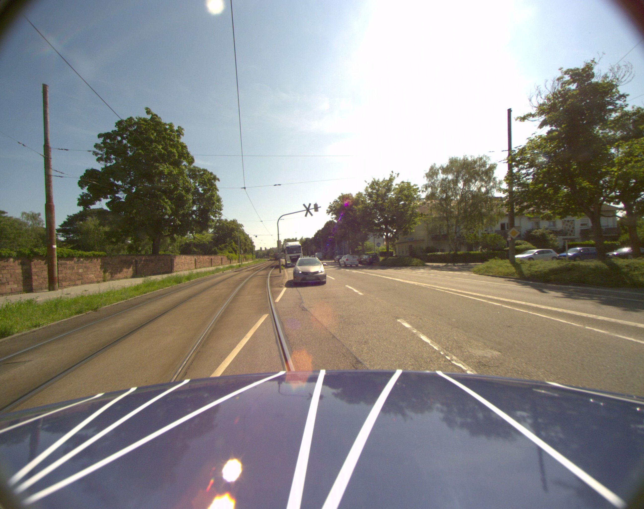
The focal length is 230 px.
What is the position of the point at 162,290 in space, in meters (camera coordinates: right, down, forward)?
(-8.54, 1.77, 12.03)

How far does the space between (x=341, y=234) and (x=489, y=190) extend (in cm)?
2905

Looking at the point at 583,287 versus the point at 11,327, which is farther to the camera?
the point at 583,287

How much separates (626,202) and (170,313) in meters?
26.1

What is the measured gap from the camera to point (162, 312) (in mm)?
7485

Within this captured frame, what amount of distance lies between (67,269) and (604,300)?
24.7 m

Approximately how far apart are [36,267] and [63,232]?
69.5 metres

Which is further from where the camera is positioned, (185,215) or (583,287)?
(185,215)

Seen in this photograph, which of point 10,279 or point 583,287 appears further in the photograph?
point 10,279

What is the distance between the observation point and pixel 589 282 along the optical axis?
9074 mm

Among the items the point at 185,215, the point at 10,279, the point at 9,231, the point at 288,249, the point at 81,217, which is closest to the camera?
the point at 10,279

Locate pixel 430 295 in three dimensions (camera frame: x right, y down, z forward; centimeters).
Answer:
(403, 145, 849)

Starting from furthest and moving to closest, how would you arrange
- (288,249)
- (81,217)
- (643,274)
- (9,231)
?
(81,217) → (9,231) → (288,249) → (643,274)

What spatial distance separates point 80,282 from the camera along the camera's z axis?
559 inches

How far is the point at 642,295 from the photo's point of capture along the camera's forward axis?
24.8 feet

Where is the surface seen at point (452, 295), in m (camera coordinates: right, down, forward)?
(4.79, 1.41, 8.35)

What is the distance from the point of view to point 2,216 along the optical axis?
199 feet

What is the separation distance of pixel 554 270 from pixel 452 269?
885 centimetres

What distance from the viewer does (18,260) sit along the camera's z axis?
35.9 feet

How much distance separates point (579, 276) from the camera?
395 inches

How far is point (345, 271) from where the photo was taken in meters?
21.3

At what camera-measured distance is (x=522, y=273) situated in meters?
12.4

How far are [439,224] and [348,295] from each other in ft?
85.2
